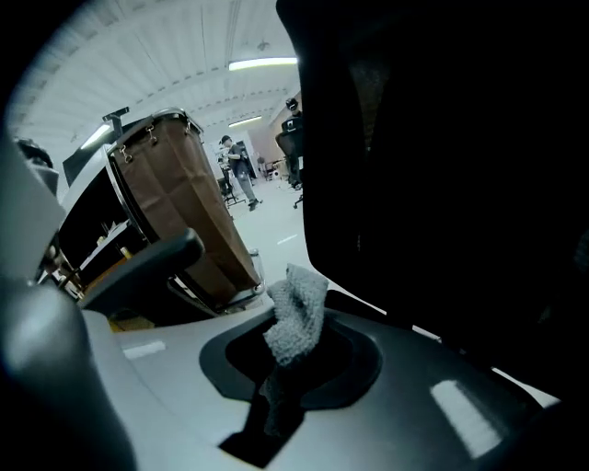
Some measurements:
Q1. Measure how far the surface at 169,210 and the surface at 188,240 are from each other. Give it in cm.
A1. 51.4

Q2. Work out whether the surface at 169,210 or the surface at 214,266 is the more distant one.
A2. surface at 214,266

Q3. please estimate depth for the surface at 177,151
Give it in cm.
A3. 35.7

